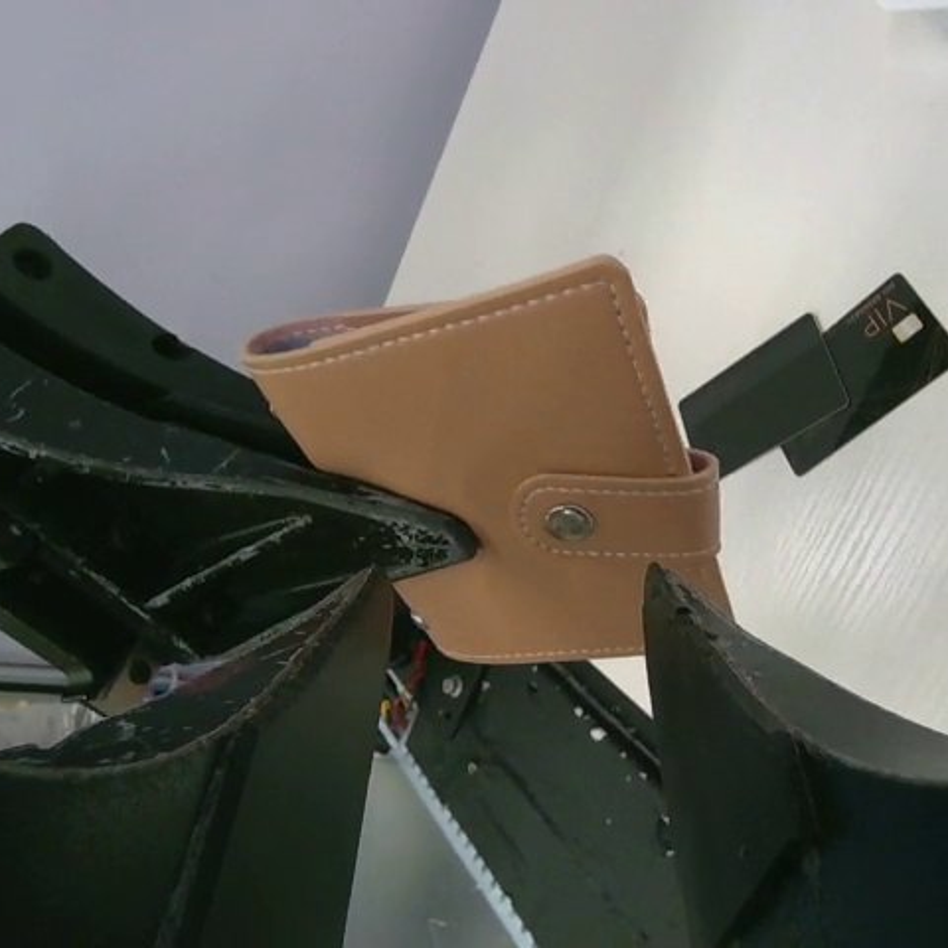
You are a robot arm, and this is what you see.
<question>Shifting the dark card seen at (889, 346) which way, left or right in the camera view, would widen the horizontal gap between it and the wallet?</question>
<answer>right</answer>
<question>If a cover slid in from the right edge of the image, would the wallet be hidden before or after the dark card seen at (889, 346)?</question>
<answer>after</answer>
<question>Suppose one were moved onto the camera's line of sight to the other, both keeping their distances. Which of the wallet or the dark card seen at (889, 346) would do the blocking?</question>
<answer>the wallet</answer>
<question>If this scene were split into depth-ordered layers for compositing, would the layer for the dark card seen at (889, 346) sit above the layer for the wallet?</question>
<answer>no</answer>
